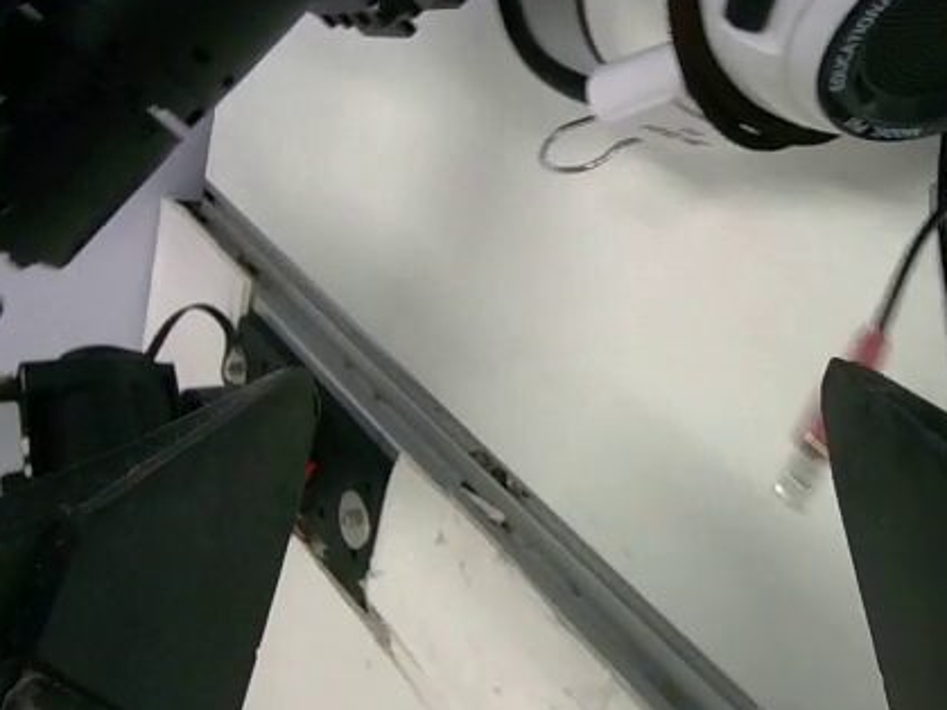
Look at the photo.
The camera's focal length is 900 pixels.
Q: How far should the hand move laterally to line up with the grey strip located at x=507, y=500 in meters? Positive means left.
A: +0.033
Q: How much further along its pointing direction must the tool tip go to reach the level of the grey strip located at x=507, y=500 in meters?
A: 0.085
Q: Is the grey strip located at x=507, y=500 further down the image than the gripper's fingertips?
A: yes
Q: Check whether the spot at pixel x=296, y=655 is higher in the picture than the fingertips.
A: no
